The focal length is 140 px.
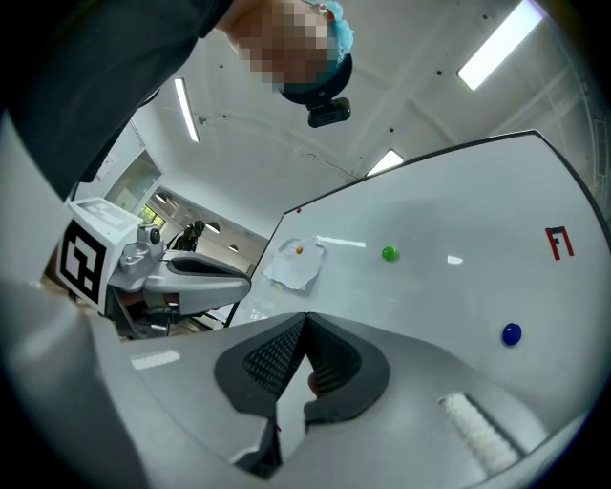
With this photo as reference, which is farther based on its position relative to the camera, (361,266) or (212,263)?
(361,266)

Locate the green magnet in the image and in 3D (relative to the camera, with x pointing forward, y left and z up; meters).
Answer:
(389, 253), at (0.277, -0.171, -0.025)

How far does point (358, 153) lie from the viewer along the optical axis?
218.3 cm

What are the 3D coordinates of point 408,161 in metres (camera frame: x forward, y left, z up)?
(0.373, -0.321, 0.255)

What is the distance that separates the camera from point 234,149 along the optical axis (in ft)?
9.147

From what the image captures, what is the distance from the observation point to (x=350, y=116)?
1.730 meters

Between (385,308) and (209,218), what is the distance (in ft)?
17.531

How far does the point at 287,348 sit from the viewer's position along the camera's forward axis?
8.0 centimetres

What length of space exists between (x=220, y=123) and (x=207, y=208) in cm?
201.5

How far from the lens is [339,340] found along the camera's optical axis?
0.228 ft

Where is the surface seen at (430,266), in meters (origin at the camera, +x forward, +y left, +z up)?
(0.210, -0.218, -0.046)

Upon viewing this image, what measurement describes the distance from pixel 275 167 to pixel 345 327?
3.372 metres

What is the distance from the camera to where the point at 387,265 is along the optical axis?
0.277 metres

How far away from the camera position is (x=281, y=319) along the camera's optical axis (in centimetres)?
9.3

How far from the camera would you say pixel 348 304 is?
0.958 feet

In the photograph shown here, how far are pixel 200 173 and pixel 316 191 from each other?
3.391 m

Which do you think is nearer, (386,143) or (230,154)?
(386,143)

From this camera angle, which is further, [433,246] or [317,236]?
[317,236]
